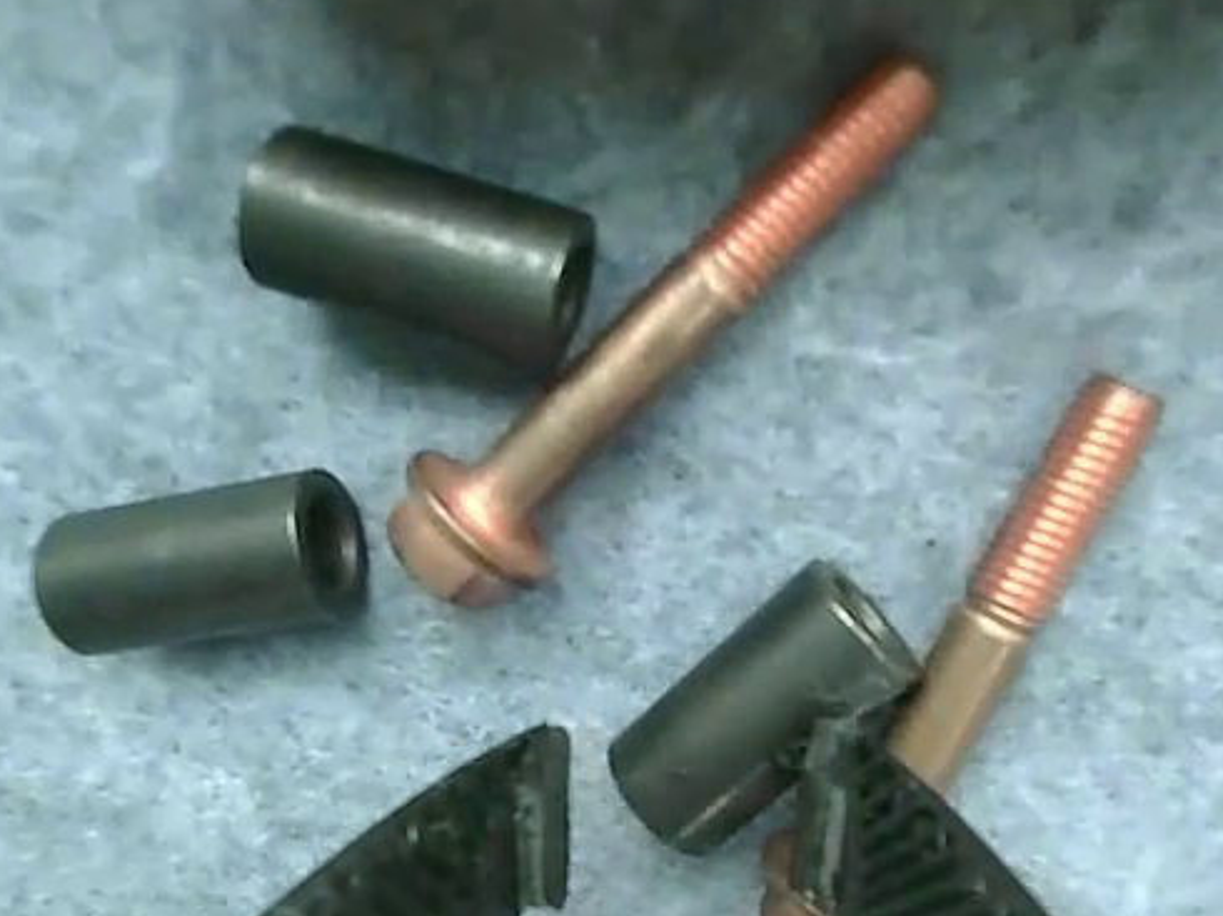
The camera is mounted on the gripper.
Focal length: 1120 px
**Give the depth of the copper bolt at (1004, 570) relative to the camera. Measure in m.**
0.123 m.

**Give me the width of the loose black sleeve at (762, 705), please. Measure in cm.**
1.6 cm.

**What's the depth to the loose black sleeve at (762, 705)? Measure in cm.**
12.3 cm.

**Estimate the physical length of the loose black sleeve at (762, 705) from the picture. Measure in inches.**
1.4 in.

